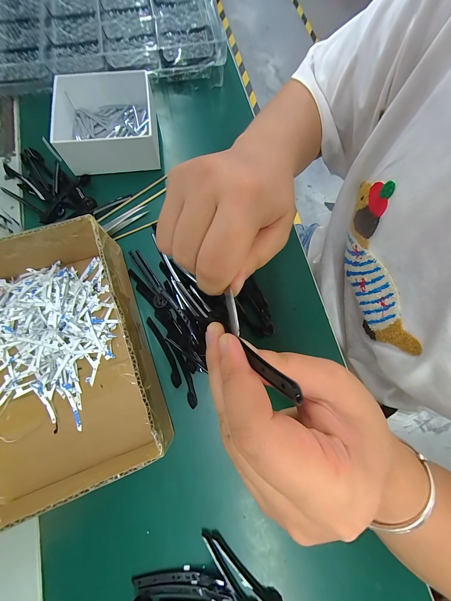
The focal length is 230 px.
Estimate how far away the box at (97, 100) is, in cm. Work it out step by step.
Edges: (50, 123), (157, 123)
Actual size ≈ 12.6 cm
Apparent size = 157 − 50 = 107 px
Distance from the camera = focal length × actual size / apparent size = 230 × 12.6 / 107 = 27.1 cm
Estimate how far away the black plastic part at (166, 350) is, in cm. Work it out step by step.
Edges: (149, 317), (179, 387)
Actual size ≈ 7.6 cm
Apparent size = √((179 − 149)² + (387 − 317)²) = 76 px
Distance from the camera = focal length × actual size / apparent size = 230 × 7.6 / 76 = 23.0 cm
